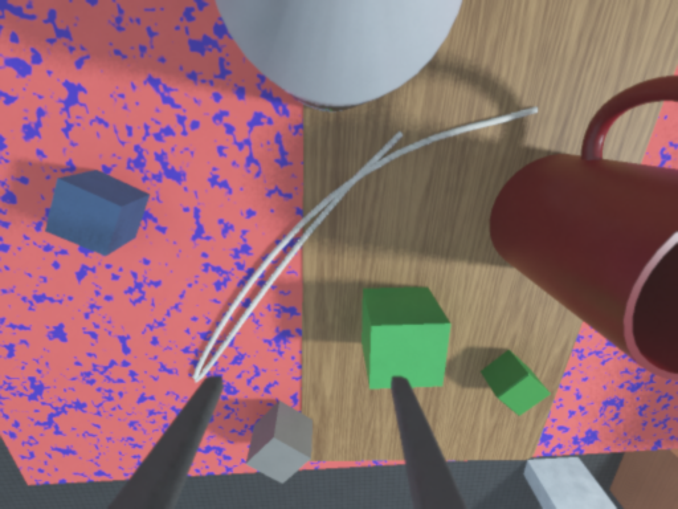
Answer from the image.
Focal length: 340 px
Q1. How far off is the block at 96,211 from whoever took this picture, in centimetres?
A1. around 17.9 centimetres

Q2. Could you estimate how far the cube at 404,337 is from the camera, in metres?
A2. around 0.198 metres

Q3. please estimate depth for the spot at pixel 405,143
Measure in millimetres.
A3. around 202 millimetres

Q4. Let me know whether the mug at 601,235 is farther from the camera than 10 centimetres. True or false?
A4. true

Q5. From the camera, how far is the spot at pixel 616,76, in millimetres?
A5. around 193 millimetres

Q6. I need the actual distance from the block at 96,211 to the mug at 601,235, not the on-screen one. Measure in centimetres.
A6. around 24.0 centimetres

